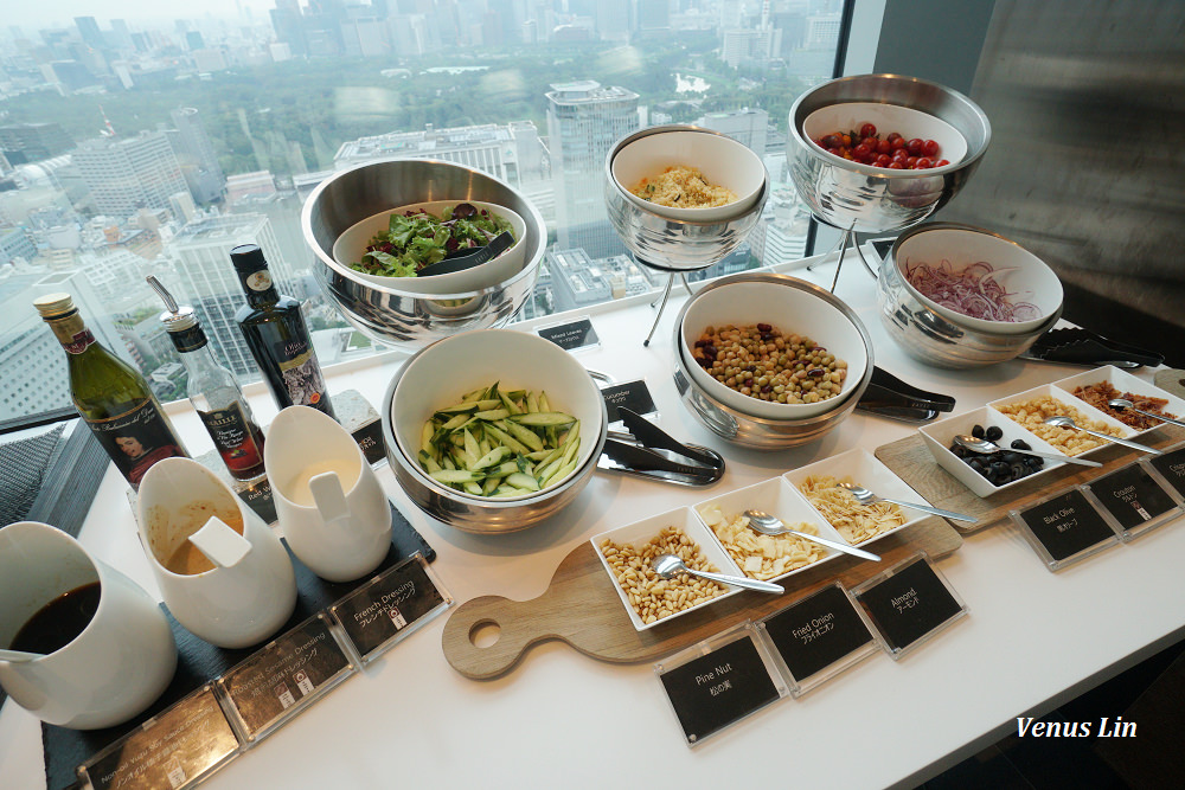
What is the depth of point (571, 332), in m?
1.388
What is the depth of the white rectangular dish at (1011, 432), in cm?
104.2
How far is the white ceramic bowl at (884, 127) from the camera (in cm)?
136.7
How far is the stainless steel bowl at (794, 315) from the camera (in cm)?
99.1
